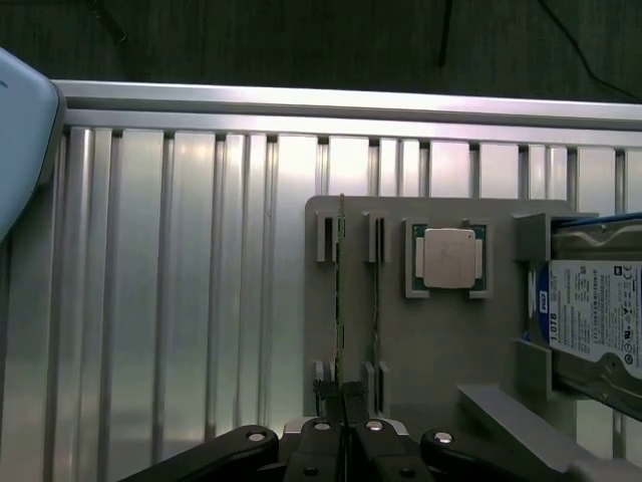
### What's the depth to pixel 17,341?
29.3cm

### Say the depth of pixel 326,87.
117.1cm

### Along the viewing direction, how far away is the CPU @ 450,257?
28.7cm

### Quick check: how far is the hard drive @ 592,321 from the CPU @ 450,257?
9.4cm

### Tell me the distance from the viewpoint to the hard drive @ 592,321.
23.0cm

